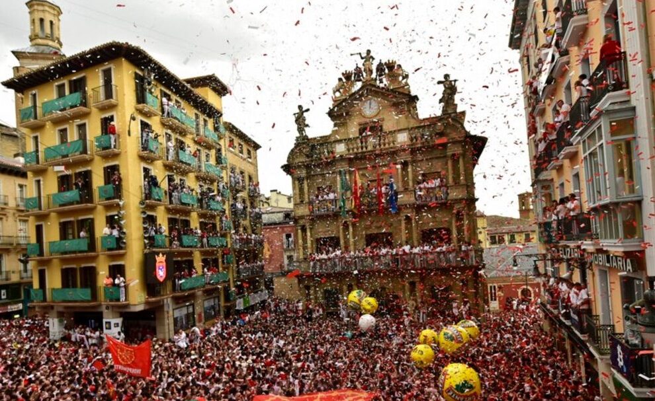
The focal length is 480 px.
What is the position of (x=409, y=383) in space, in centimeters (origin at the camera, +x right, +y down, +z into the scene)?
(256, 569, 1486)

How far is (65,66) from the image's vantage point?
2653cm

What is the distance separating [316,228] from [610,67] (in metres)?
26.5

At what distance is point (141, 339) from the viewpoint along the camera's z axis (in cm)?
2705

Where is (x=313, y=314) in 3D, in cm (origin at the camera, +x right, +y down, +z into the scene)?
(-95, 795, 3344)

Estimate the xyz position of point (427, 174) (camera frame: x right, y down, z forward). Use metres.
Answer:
(6.94, -1.84, 33.34)

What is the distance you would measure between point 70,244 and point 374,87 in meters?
22.1

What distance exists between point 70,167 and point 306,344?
16999 millimetres

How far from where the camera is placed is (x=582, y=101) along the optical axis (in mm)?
12969

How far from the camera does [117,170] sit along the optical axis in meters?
25.7

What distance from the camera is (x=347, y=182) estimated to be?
34719 millimetres

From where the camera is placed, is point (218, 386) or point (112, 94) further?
point (112, 94)

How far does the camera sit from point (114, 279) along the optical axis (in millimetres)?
25266

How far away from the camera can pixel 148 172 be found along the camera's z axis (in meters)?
27.2

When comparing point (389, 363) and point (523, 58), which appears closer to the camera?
point (389, 363)

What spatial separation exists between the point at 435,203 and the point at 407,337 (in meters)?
12.1

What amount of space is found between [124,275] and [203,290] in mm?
6657

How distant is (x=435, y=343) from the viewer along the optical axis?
714 inches

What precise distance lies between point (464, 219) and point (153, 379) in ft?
73.6

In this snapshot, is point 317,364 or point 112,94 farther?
point 112,94

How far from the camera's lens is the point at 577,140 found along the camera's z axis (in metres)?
13.4

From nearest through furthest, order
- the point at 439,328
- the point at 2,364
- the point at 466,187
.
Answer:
the point at 2,364
the point at 439,328
the point at 466,187

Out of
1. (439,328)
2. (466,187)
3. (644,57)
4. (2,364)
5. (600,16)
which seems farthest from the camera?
(466,187)
